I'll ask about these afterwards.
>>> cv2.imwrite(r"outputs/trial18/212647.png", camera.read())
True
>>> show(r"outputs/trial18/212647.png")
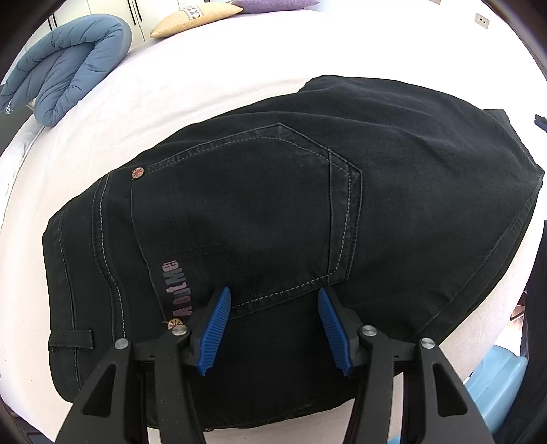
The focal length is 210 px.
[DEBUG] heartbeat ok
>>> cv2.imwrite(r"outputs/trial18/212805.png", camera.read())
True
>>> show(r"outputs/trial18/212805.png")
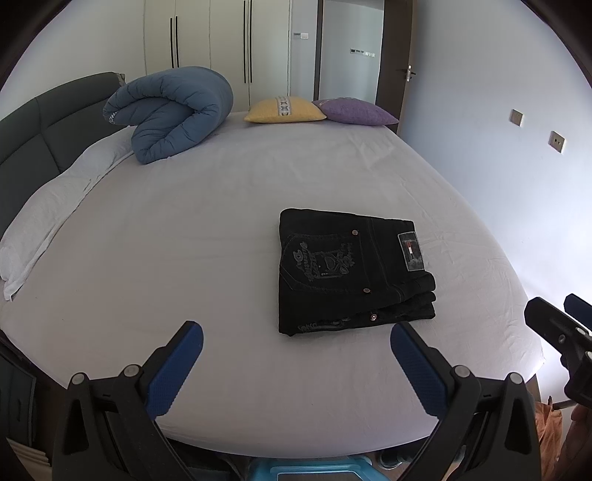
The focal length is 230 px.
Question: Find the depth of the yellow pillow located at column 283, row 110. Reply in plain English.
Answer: About 98.0 cm from the camera.

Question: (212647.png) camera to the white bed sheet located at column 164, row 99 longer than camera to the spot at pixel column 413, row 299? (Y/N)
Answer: Y

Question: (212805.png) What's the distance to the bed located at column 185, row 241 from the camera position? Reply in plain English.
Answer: Maybe 42.8 cm.

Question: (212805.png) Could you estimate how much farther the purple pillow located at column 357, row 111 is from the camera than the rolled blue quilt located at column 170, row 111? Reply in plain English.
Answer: About 27.6 cm.

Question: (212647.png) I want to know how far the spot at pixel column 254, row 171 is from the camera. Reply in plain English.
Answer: The camera is 13.5 cm from the spot at pixel column 254, row 171.

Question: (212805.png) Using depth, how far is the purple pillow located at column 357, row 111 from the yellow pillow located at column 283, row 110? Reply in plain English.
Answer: 37.9 cm or so.

